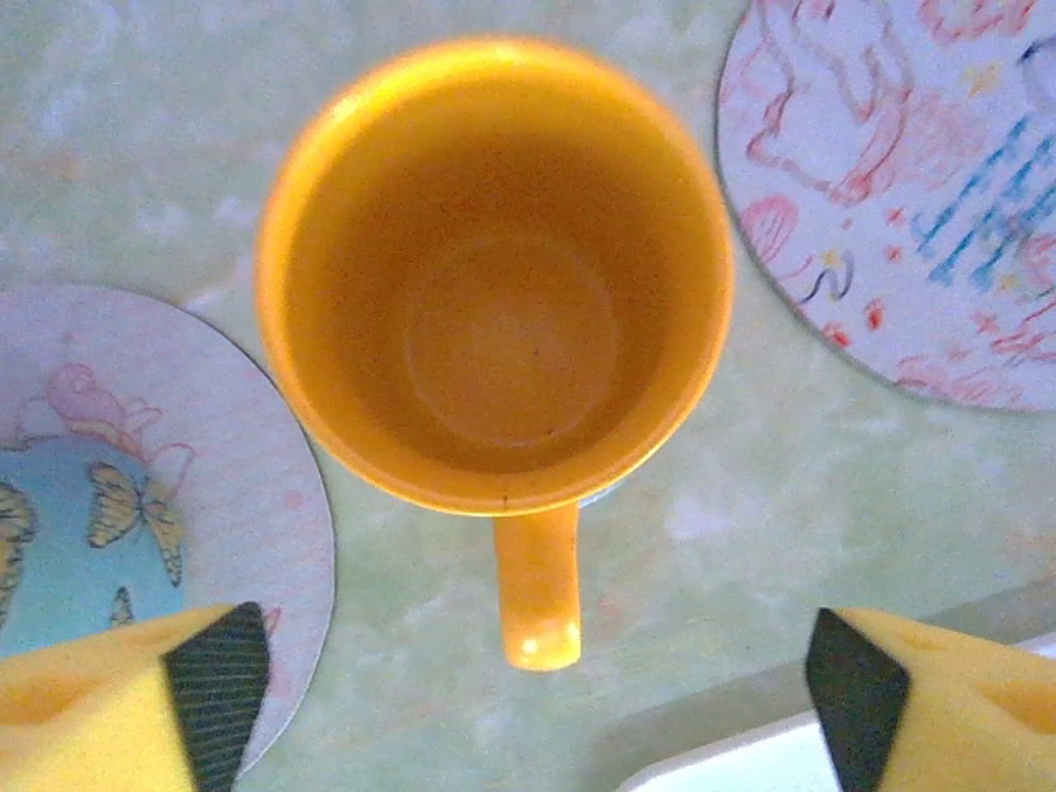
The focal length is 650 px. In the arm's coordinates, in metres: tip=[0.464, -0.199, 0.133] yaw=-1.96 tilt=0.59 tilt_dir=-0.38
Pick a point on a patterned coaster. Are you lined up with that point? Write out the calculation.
Patterned coaster: pixel (122, 370)
Spot straight below the gripper: (536, 567)
Error right in the image: about -0.137 m
Error up in the image: about 0.046 m
Image right, in the arm's axes = (cos(yaw), sin(yaw)) = (cos(-1.96), sin(-1.96)) = (-0.379, -0.925)
Image up, in the arm's axes = (-sin(yaw), cos(yaw)) = (0.925, -0.379)
Move = error right * image right + error up * image up = -0.137 * (-0.379, -0.925) + 0.046 * (0.925, -0.379) = (0.094, 0.109) m
Target = tip + move = (0.464, -0.199) + (0.094, 0.109) = (0.558, -0.090) m
Length of the move = sqrt(0.094^2 + 0.109^2) = 0.144 m
Lined up (within 0.02 m)? 0.144 >= 0.02, so no
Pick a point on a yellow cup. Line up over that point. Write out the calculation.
Yellow cup: pixel (497, 263)
Spot straight below the gripper: (536, 567)
Error right in the image: about -0.013 m
Error up in the image: about 0.080 m
Image right, in the arm's axes = (cos(yaw), sin(yaw)) = (cos(-1.96), sin(-1.96)) = (-0.379, -0.925)
Image up, in the arm's axes = (-sin(yaw), cos(yaw)) = (0.925, -0.379)
Move = error right * image right + error up * image up = -0.013 * (-0.379, -0.925) + 0.080 * (0.925, -0.379) = (0.079, -0.018) m
Target = tip + move = (0.464, -0.199) + (0.079, -0.018) = (0.543, -0.217) m
Length of the move = sqrt(0.079^2 + (-0.018)^2) = 0.081 m
Lined up already (within 0.02 m)? 0.081 >= 0.02, so no
